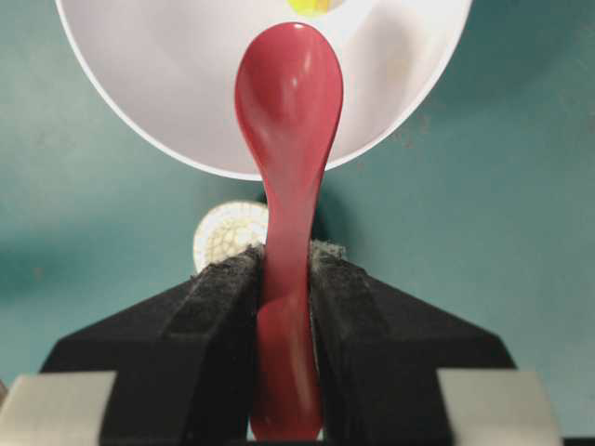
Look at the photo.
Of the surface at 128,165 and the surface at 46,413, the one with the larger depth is the surface at 128,165.
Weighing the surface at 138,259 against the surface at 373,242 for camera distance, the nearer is the surface at 373,242.
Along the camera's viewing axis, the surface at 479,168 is 0.271 meters out.
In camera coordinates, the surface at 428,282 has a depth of 0.304 meters.
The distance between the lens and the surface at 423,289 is 0.307 meters.
